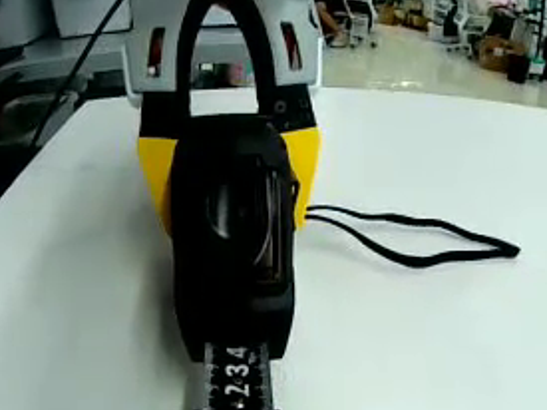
What's the distance from my viewpoint to the point at (76, 100)? Roughly is fine.
=> Approximately 137 cm.
Could you estimate how much farther the point at (408, 50) is from the camera than the point at (414, 251)? Roughly is fine.
=> Approximately 414 cm.
Is the point at (546, 215) nearer to the point the photo was taken from than the point at (124, 349)?
=> No.
how far away is the point at (30, 205) from the camera in this shot
Roughly is fine.
=> Approximately 27 cm.
Where along the depth axis is the point at (333, 361), counting from the camera? Roughly is fine.
=> Approximately 17 cm.
